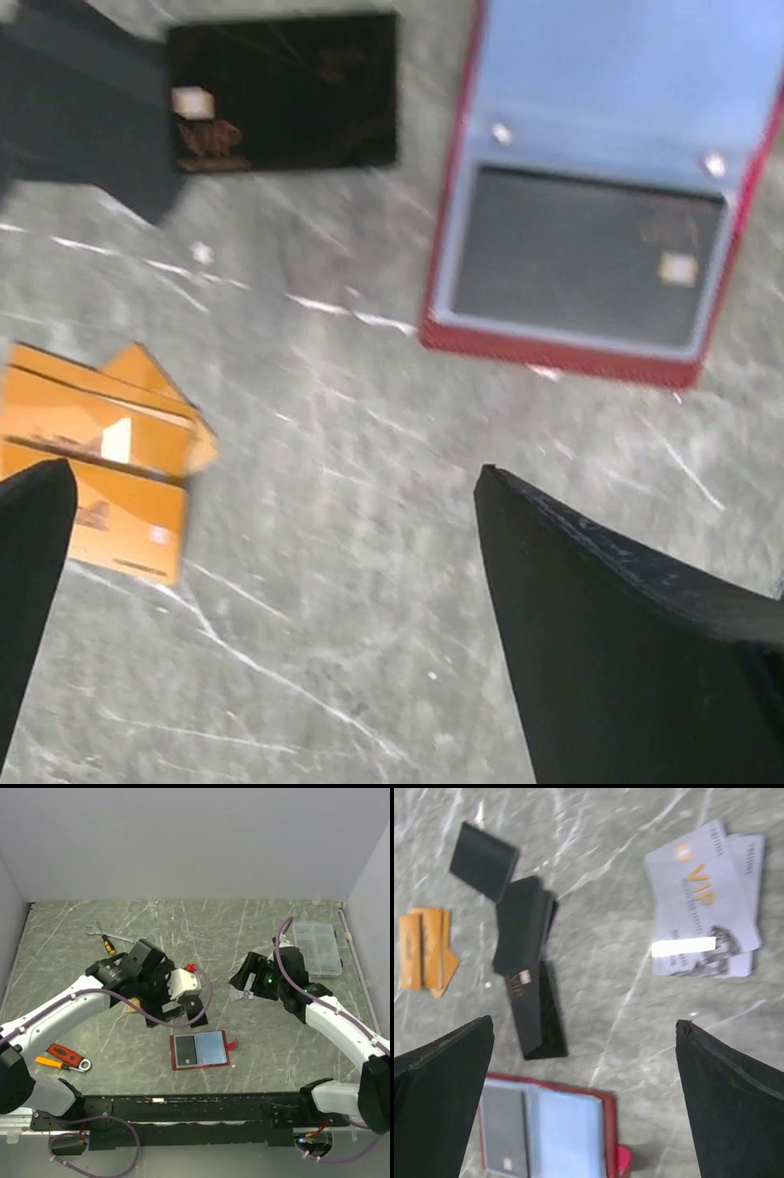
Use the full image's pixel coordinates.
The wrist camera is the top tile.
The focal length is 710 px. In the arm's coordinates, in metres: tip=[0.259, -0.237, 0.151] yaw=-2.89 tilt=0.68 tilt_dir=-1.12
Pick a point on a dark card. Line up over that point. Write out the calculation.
Dark card: at (583, 253)
Where the gripper would land: (343, 363)
Offset right in the image ~ 0.086 m
Offset up in the image ~ 0.045 m
Image right, in the arm's axes = (cos(yaw), sin(yaw)) = (cos(-2.89), sin(-2.89)) = (-0.969, -0.249)
Image up, in the arm's axes = (-sin(yaw), cos(yaw)) = (0.249, -0.969)
Move = offset right * image right + offset up * image up = 0.086 * (-0.969, -0.249) + 0.045 * (0.249, -0.969) = (-0.072, -0.065) m
Goal = tip + move = (0.259, -0.237) + (-0.072, -0.065) = (0.187, -0.302) m
Distance to move = sqrt((-0.072)**2 + (-0.065)**2) = 0.097 m
Lined up before the move (within 0.02 m)? 0.097 >= 0.02, so no
